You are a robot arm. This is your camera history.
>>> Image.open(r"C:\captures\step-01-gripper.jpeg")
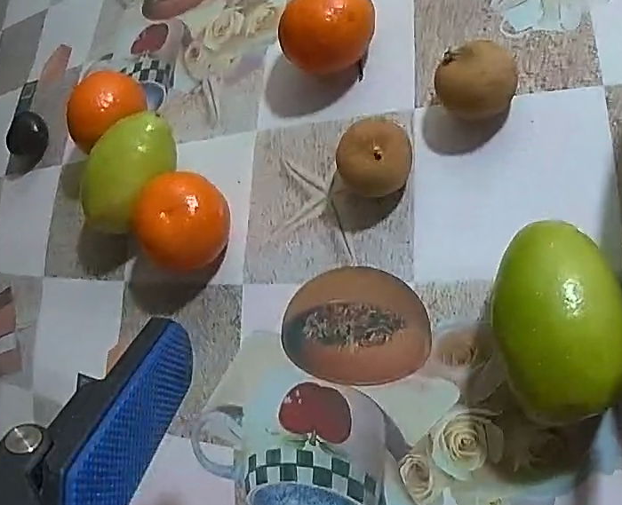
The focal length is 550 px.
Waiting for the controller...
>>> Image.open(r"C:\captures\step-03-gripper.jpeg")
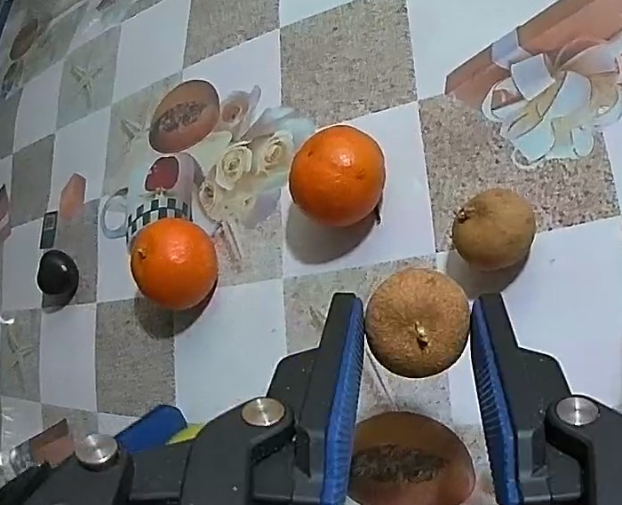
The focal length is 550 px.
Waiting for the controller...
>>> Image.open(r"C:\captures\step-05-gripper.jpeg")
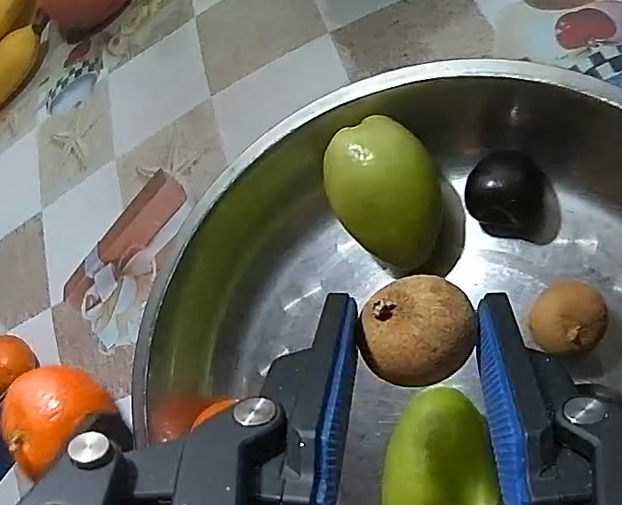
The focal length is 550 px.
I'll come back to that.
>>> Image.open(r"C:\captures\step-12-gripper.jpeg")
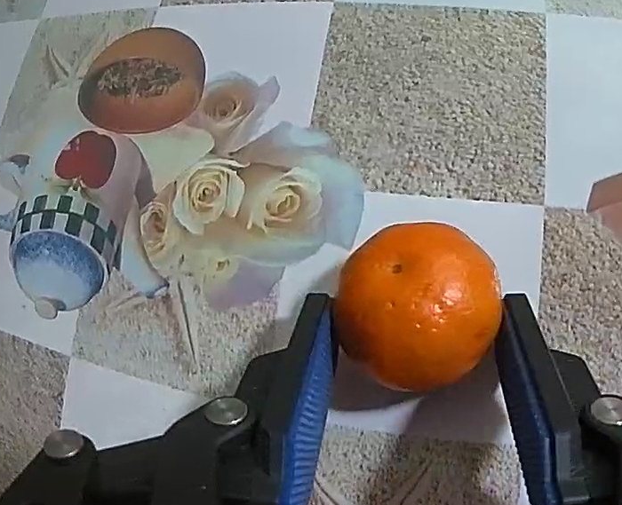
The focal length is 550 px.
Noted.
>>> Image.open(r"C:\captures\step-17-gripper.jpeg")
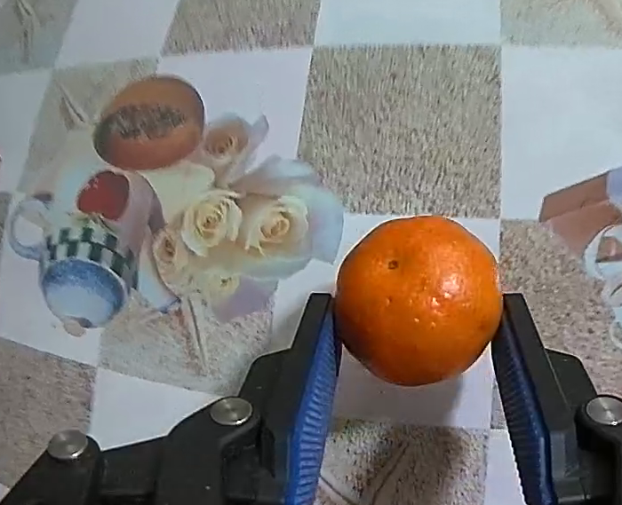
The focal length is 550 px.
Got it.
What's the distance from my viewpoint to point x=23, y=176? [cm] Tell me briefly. Approximately 21.8 cm.
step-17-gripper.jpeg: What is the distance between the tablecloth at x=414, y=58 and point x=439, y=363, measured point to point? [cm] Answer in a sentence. My estimate is 11.1 cm.
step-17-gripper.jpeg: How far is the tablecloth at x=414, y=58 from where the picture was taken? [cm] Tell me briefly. Looks like 17.3 cm.
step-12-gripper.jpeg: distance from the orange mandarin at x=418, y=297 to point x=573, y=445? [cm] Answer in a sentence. That's roughly 4.2 cm.
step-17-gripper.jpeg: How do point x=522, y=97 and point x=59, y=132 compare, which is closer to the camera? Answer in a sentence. That's point x=522, y=97.
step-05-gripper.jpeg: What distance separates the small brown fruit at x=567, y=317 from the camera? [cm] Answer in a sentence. It's about 15.2 cm away.
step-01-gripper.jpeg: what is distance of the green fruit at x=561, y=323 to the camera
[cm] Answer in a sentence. The green fruit at x=561, y=323 sits about 11.8 cm away.
